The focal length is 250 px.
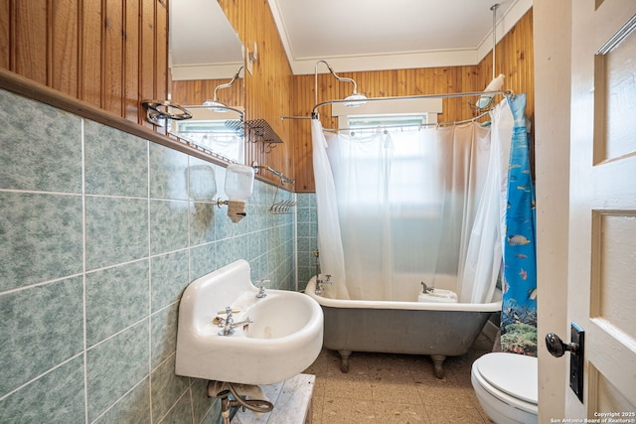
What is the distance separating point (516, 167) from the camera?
1749mm

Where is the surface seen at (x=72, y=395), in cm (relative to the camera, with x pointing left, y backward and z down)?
(50, -50, 37)

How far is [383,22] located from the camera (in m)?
2.15

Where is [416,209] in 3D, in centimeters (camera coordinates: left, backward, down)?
(-87, -215, -3)

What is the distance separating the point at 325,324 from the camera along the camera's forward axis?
71.9 inches

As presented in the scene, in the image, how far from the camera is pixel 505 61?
2.15 metres

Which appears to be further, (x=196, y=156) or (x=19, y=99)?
(x=196, y=156)

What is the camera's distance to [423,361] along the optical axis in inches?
75.4

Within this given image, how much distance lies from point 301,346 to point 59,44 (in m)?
0.93

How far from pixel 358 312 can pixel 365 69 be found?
242 cm

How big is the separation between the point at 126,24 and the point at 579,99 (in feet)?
3.74

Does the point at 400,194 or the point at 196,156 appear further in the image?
the point at 400,194

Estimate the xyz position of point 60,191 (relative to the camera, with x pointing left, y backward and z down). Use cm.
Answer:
(50, -48, -4)

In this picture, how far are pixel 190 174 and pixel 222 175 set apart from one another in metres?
0.24

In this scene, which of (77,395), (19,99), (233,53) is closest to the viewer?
(19,99)

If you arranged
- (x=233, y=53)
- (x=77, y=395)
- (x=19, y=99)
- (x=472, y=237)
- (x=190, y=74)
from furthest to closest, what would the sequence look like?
1. (x=472, y=237)
2. (x=233, y=53)
3. (x=190, y=74)
4. (x=77, y=395)
5. (x=19, y=99)

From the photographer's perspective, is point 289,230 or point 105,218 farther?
point 289,230

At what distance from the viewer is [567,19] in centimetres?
89

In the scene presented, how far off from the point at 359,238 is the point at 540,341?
4.45ft

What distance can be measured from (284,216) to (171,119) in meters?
1.51

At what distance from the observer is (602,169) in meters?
0.51

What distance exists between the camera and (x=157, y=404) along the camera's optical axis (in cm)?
73

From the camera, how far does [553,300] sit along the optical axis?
2.99ft
